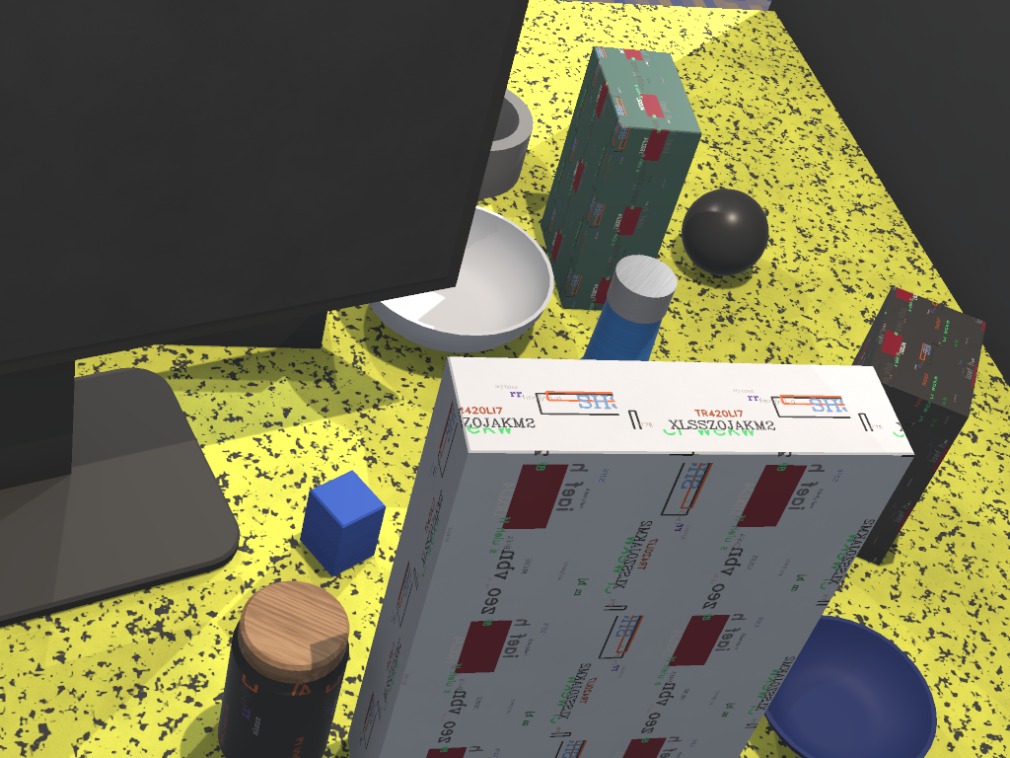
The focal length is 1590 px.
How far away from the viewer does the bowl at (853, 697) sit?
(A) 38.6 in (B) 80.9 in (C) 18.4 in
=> (A) 38.6 in
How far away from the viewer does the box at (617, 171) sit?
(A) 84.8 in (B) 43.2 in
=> (B) 43.2 in
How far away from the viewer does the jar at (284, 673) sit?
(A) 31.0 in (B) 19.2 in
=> (A) 31.0 in
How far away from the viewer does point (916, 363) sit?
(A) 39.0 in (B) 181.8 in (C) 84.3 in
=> (A) 39.0 in
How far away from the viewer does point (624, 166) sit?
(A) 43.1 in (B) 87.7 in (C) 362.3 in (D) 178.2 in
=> (A) 43.1 in
